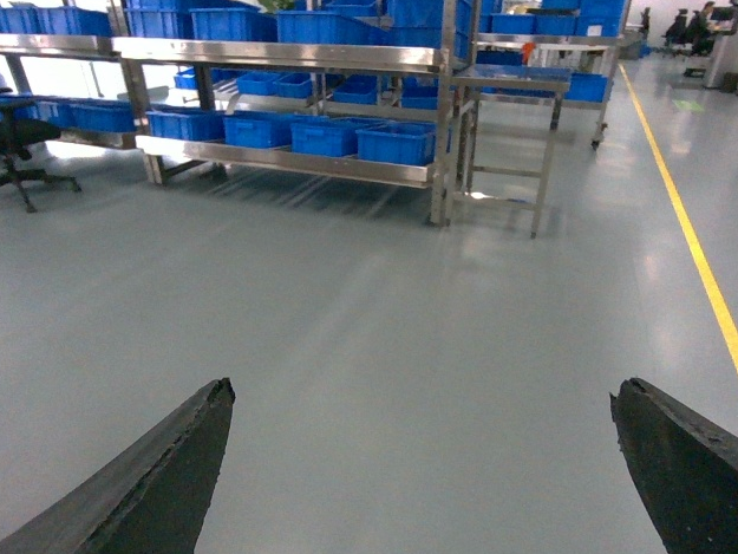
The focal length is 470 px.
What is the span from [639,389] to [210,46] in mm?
2778

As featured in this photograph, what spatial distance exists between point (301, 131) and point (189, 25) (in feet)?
2.681

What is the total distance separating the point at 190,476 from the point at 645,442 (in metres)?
0.082

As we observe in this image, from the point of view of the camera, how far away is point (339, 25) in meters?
2.278

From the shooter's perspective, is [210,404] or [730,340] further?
[730,340]

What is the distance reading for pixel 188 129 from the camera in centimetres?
274.7

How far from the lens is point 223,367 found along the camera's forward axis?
159.1 centimetres

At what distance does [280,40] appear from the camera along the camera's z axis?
236.0 cm

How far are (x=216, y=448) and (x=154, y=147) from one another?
3.162 metres

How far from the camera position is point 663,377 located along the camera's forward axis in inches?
60.15

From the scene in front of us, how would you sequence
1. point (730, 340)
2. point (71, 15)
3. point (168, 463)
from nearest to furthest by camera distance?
point (168, 463) → point (730, 340) → point (71, 15)

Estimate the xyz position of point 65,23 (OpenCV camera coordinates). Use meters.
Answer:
(-1.732, -1.453, 2.760)

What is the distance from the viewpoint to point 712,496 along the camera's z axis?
0.072 m

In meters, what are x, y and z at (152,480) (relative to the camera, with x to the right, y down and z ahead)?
(-0.032, 0.030, 0.070)

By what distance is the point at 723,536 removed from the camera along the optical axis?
0.070 meters

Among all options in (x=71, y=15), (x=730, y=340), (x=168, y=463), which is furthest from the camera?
(x=71, y=15)

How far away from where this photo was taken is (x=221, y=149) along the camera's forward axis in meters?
2.712

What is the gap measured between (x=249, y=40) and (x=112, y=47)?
91.7 centimetres

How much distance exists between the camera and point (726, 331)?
5.750 feet

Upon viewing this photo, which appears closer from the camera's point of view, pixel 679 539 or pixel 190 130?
pixel 679 539

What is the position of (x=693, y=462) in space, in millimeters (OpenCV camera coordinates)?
(53, 30, 75)
